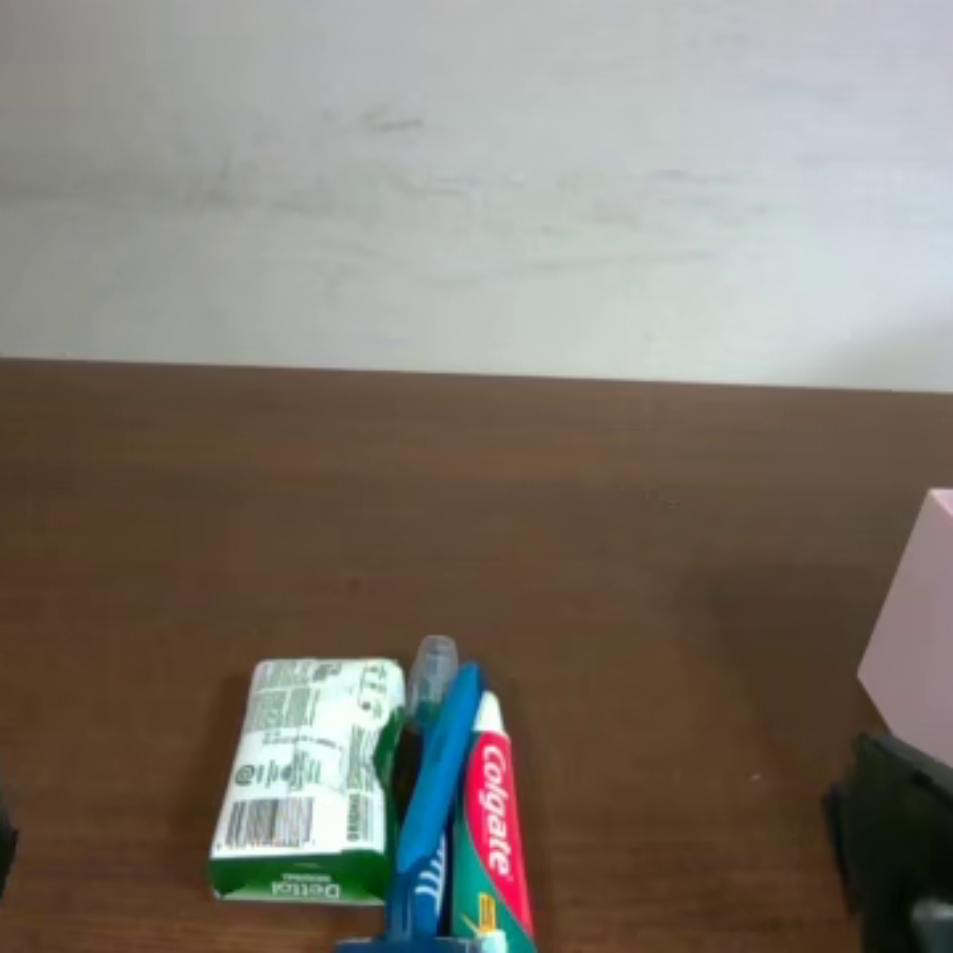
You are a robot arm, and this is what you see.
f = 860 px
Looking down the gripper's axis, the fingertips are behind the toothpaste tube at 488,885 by 4.0 in.
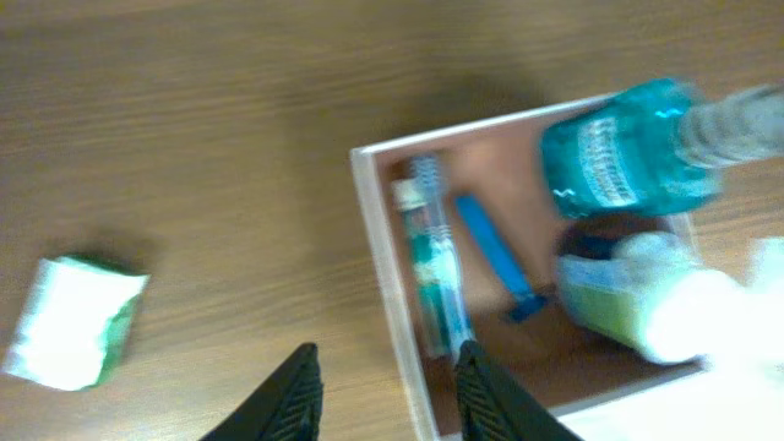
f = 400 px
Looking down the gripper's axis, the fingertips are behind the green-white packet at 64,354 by 5.4 in.
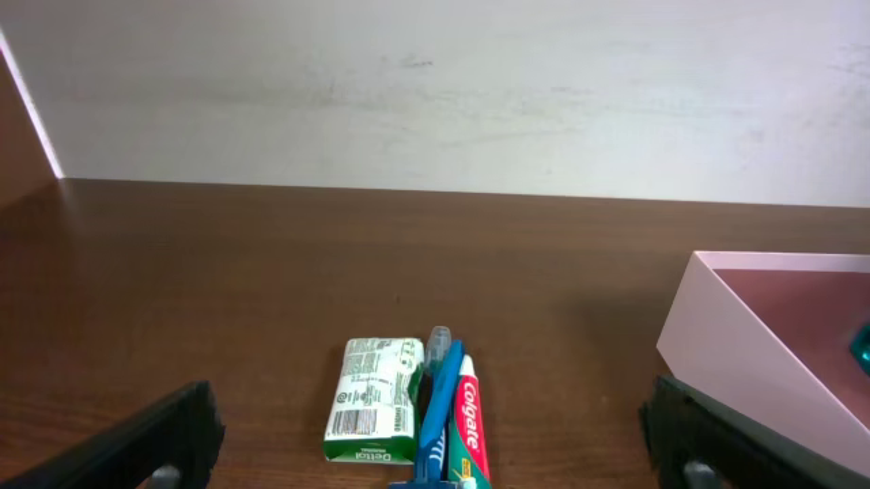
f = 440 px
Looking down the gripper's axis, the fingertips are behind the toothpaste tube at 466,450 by 4.1 in.
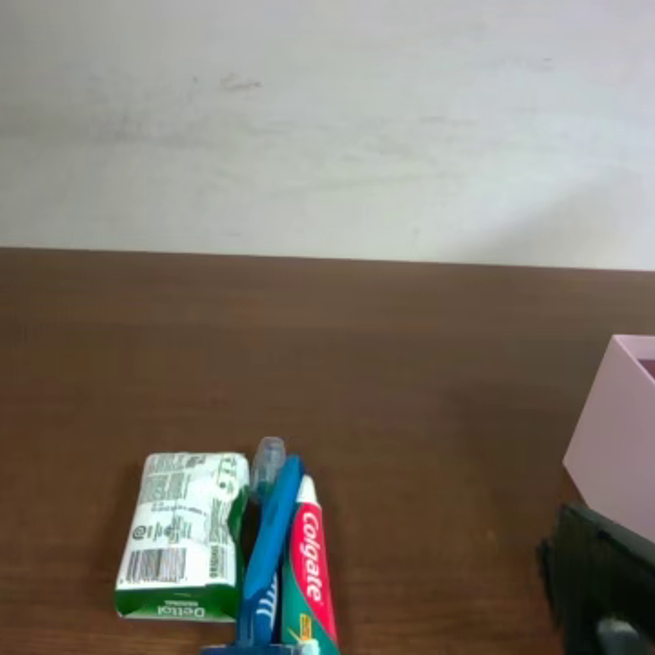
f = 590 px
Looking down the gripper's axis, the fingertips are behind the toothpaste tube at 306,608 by 4.0 in.
